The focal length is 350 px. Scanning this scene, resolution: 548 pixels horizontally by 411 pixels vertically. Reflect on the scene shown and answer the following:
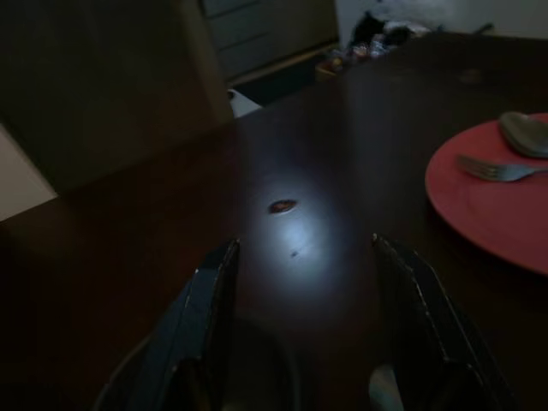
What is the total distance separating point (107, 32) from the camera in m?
0.864

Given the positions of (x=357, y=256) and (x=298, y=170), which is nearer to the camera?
(x=357, y=256)

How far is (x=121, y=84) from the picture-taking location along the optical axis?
90.6 centimetres

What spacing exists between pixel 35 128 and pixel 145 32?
37.2 cm

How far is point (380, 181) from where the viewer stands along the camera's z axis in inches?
14.58

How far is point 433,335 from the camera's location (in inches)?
2.78

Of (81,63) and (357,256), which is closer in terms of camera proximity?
(357,256)

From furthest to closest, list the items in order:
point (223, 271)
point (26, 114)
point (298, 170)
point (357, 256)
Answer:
1. point (26, 114)
2. point (298, 170)
3. point (357, 256)
4. point (223, 271)

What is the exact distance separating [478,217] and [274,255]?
0.581 feet

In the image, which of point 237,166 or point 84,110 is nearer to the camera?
point 237,166

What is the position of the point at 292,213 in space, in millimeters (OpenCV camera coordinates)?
(16, 10, 369)

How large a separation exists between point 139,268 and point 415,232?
0.272 meters

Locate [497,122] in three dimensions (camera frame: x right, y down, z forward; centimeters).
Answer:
(23.9, -8.9, 37.6)

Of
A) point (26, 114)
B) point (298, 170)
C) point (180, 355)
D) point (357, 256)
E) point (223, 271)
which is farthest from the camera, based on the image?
point (26, 114)

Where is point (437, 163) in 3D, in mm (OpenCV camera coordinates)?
(159, -40, 346)

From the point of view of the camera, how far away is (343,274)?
0.288 m

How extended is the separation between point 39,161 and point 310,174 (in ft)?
2.697

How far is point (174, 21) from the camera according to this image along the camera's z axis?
0.895 metres

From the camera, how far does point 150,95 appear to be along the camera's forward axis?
0.938 meters

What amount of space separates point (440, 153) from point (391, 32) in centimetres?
125.8

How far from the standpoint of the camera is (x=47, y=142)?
899 mm

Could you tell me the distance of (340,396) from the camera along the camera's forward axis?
8.07 inches

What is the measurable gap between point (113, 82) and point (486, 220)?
92.0cm
